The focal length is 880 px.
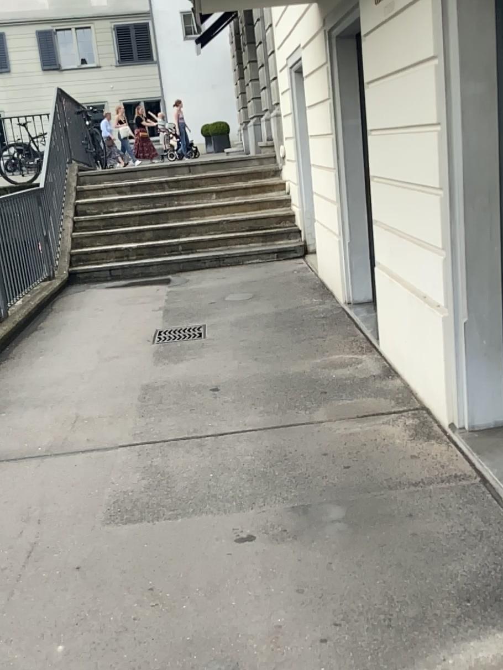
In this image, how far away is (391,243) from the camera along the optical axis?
16.3ft

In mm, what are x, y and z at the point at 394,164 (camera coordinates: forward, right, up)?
(4670, 760, 898)

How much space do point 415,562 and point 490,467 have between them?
81 centimetres

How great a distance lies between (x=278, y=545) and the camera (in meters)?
3.17

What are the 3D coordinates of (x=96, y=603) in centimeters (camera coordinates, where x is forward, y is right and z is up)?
(289, -51, -89)

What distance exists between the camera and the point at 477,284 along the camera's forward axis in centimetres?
385

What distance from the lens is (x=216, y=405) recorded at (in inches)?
193

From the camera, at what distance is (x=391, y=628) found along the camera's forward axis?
2553 millimetres

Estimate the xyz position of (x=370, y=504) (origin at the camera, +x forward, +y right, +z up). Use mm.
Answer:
(3427, 468, -669)

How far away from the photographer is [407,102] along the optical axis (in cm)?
428

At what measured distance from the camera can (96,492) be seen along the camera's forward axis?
3864mm

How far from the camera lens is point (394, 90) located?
450 centimetres

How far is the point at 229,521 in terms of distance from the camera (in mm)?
3429
